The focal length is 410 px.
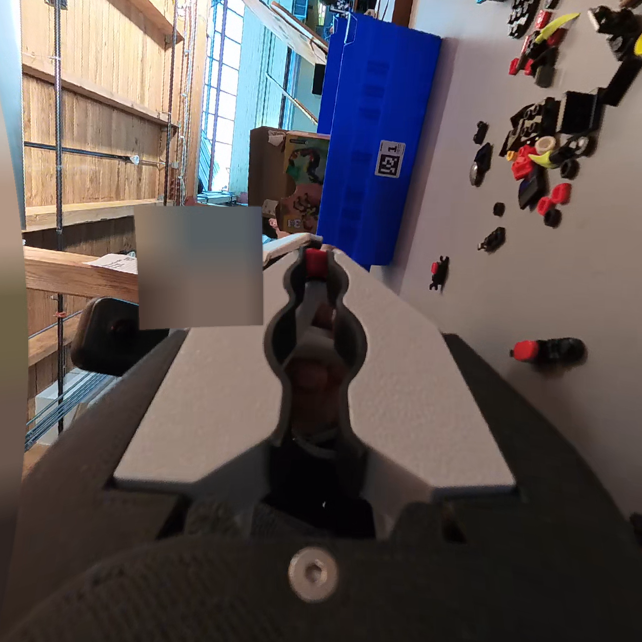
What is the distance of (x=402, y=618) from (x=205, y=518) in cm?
2.9

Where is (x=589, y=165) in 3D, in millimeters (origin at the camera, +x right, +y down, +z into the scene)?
(105, -62, 158)

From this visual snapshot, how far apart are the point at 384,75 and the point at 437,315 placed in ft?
0.930

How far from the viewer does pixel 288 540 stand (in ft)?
0.182

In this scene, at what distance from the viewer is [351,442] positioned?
2.88 inches

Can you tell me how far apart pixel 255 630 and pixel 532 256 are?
19.2 cm

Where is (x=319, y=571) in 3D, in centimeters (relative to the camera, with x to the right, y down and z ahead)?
(0.0, 3.1, 5.5)

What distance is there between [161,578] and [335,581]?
2.1 cm

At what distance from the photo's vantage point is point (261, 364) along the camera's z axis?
86mm

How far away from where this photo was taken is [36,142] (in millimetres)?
3567

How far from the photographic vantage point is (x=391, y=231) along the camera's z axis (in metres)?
0.516

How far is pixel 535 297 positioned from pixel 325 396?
0.399 feet

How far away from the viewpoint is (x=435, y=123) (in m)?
0.401

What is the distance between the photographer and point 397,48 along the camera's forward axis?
1.367 ft

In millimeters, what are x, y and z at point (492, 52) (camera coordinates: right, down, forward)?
(120, -189, 274)

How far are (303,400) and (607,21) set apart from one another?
8.41 inches

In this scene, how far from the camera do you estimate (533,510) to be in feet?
0.207

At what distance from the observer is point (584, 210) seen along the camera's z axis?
160 mm
